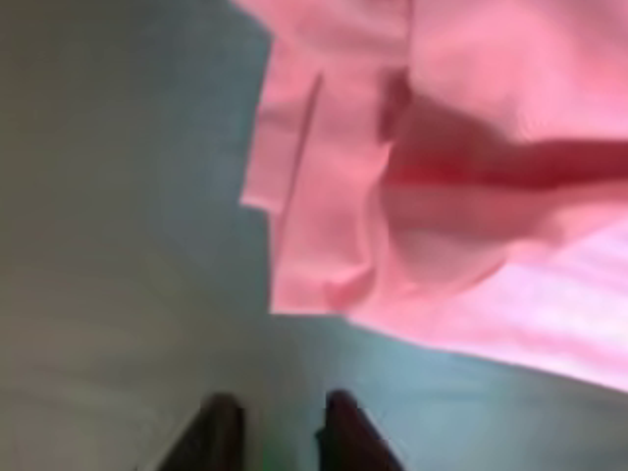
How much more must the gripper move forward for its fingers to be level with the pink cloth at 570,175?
5.7 centimeters.
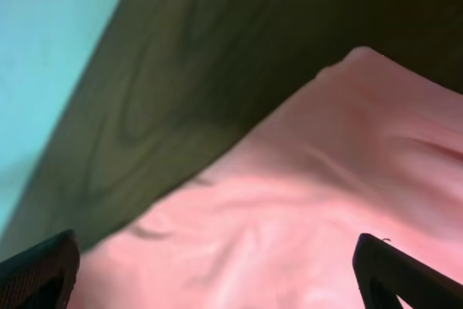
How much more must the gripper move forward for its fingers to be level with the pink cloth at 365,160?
6.8 centimeters.
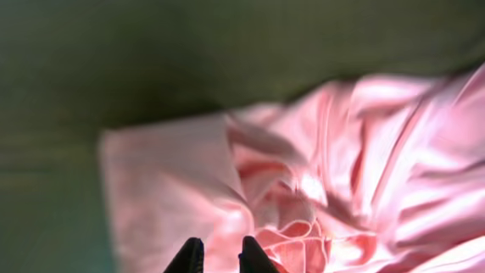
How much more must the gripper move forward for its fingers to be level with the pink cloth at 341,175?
12.3 centimeters.
